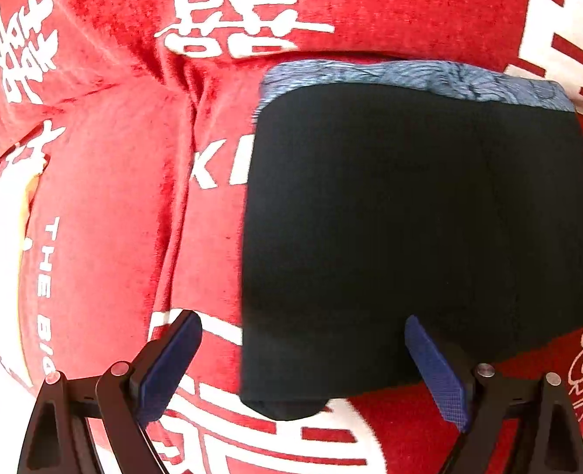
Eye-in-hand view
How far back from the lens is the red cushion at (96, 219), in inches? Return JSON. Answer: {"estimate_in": 9.0}
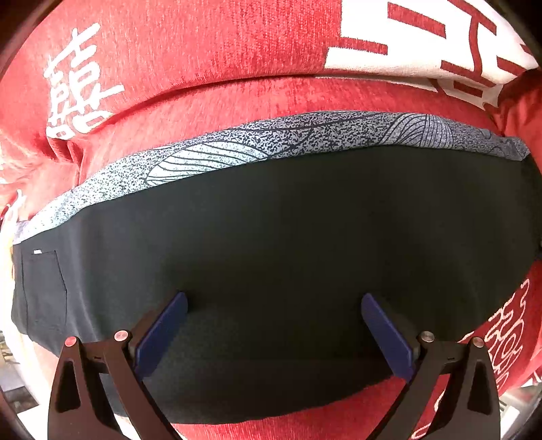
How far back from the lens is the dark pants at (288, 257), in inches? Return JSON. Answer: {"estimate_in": 4.4}
